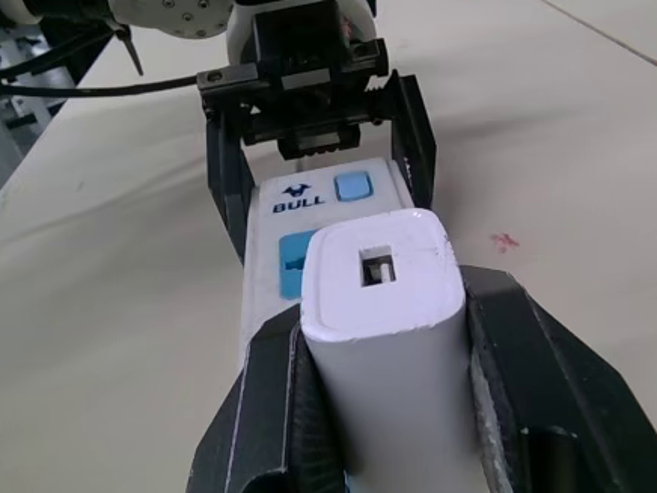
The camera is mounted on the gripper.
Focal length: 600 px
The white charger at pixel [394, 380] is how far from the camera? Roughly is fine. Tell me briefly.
Approximately 0.08 m.
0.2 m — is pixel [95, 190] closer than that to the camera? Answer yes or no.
No
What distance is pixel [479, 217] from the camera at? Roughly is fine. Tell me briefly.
Close to 0.24 m.
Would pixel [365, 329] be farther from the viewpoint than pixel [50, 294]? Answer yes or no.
No
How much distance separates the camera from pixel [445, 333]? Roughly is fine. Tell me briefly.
Maybe 0.08 m.
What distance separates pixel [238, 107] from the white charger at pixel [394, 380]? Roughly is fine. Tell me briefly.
Around 0.18 m.
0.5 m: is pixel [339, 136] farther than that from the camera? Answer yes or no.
No
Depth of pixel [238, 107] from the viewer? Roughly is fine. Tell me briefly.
Depth: 0.23 m.
